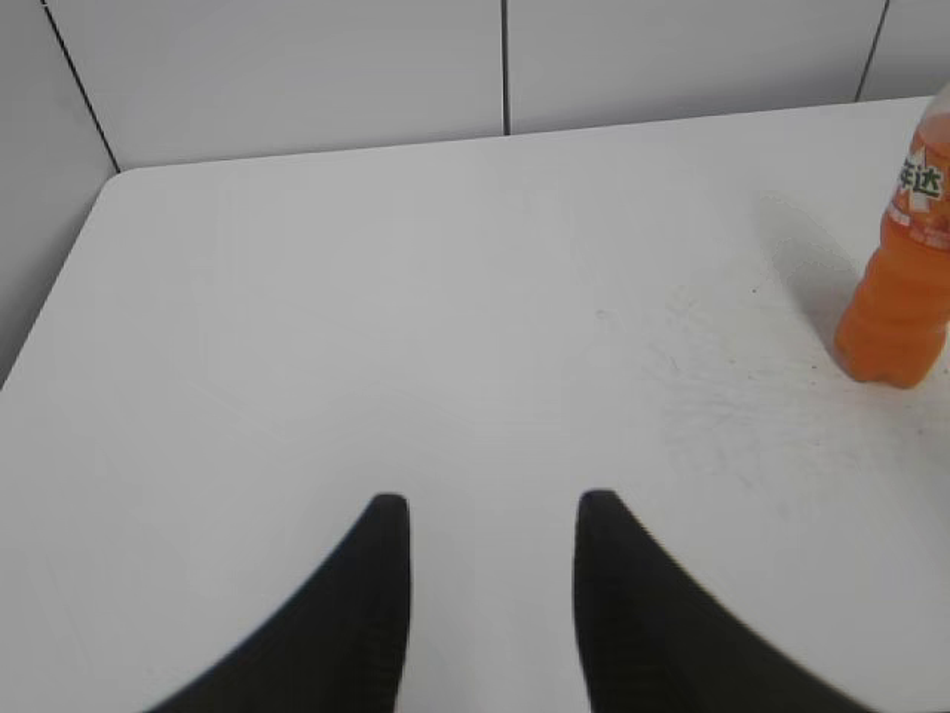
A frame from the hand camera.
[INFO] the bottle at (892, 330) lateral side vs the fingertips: right
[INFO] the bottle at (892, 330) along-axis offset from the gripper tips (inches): 13.0
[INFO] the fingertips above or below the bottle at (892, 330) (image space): below
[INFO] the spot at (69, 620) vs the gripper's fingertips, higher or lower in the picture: lower
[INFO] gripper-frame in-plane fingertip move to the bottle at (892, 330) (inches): right: 10.0, down: 3.4
